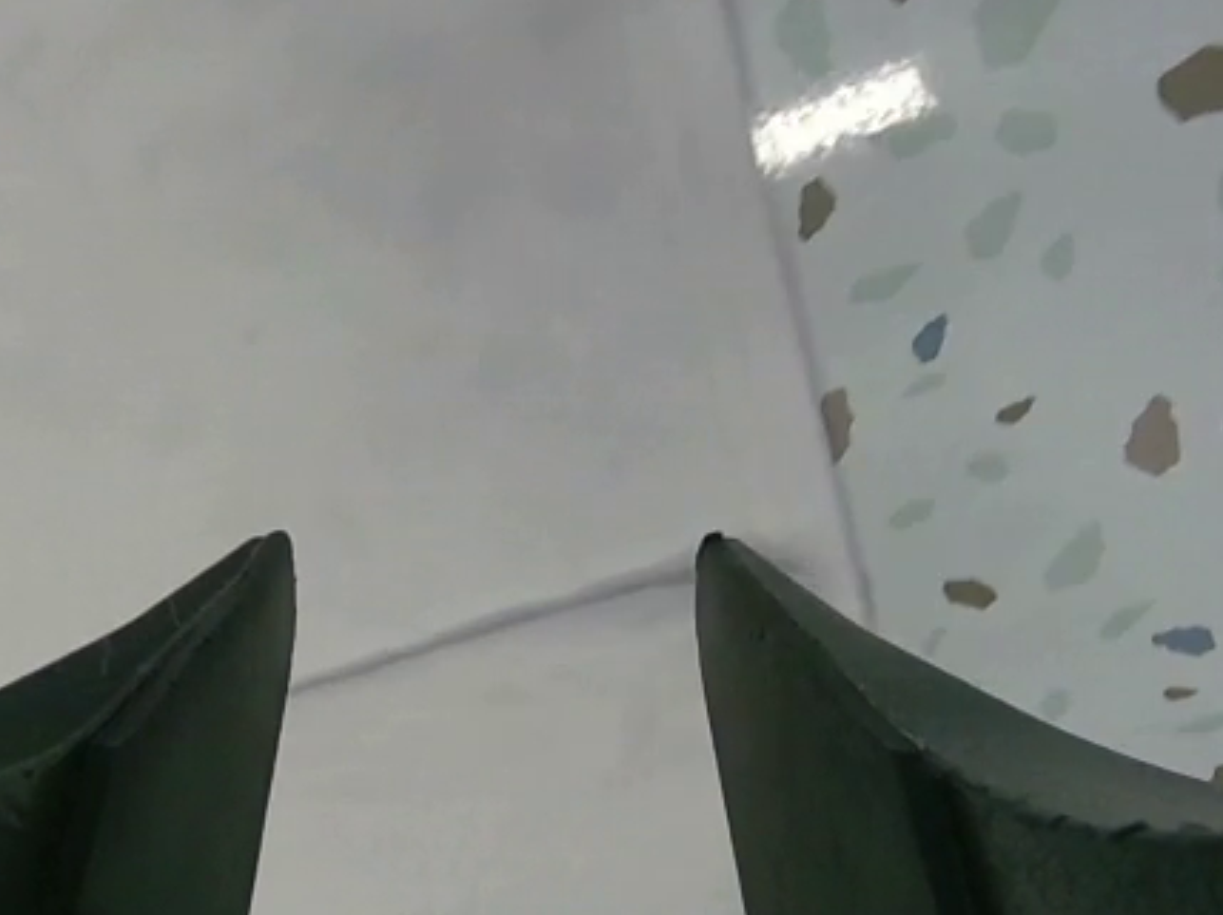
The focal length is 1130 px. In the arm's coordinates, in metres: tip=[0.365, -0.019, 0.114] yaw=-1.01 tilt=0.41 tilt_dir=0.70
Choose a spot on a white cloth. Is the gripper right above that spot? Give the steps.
White cloth: at (323, 215)
Going straight down, the gripper lands at: (524, 282)
Offset right in the image ≈ -0.043 m
Offset up in the image ≈ 0.014 m
Image right, in the arm's axes = (cos(yaw), sin(yaw)) = (cos(-1.01), sin(-1.01)) = (0.532, -0.847)
Image up, in the arm's axes = (-sin(yaw), cos(yaw)) = (0.847, 0.532)
Move = offset right × image right + offset up × image up = -0.043 × (0.532, -0.847) + 0.014 × (0.847, 0.532) = (-0.011, 0.044) m
New position = tip + move = (0.365, -0.019) + (-0.011, 0.044) = (0.354, 0.025) m
Distance to move = √((-0.011)² + 0.044²) = 0.045 m
Lined up (within 0.02 m)? 0.045 ≥ 0.02, so no
